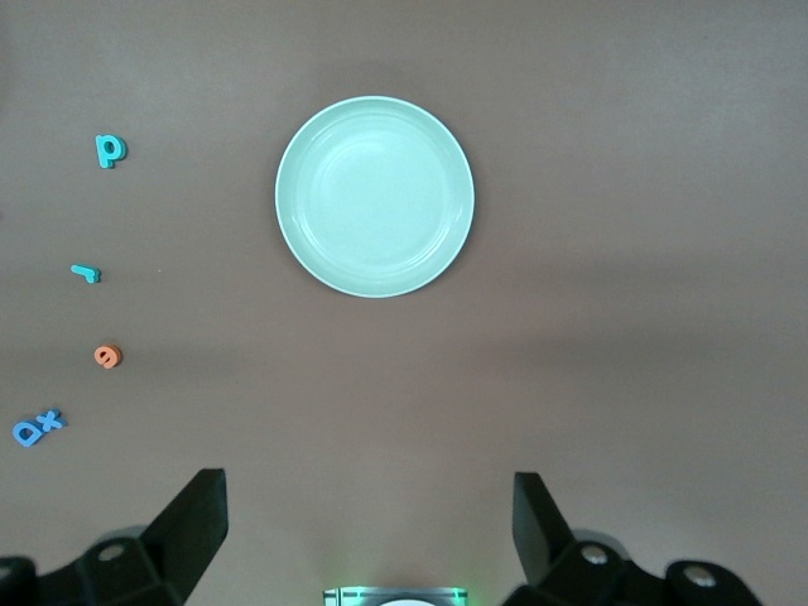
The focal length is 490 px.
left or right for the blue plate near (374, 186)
left

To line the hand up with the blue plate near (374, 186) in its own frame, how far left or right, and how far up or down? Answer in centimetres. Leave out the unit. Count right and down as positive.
(-2.0, -14.2)

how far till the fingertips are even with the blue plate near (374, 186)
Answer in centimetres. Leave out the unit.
35.9

